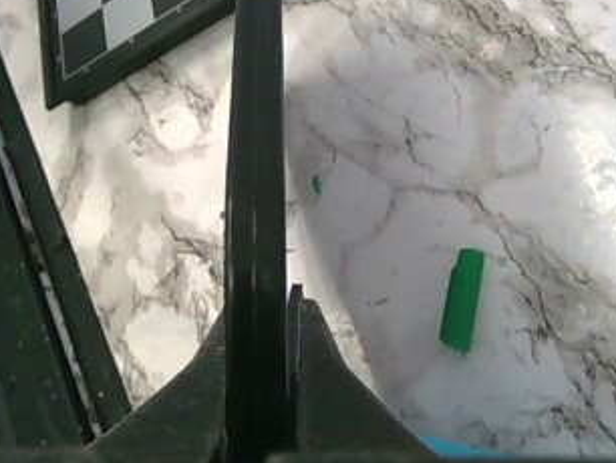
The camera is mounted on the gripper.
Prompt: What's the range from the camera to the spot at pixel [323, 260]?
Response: ~370 mm.

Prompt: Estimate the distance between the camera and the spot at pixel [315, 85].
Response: ~402 mm.

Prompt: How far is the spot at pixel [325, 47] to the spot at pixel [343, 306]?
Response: ~138 mm.

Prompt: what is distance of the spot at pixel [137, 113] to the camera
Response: ~463 mm.

